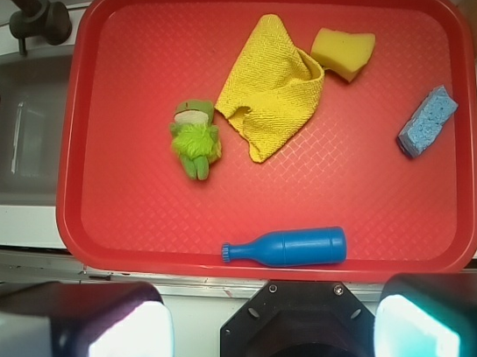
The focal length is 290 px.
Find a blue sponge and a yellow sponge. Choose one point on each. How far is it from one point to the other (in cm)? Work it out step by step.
Blue sponge: at (426, 121), depth ≈ 26.4 cm
Yellow sponge: at (344, 52), depth ≈ 27.1 cm
Offset in the image plane ≈ 10.1 cm
Depth offset = 27.1 - 26.4 = 0.7 cm
Straight-line distance = √(offset in the image plane² + depth offset²) = √(10.1² + 0.7²) = 10.1 cm
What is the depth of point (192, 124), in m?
0.27
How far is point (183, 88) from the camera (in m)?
0.29
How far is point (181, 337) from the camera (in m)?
0.27
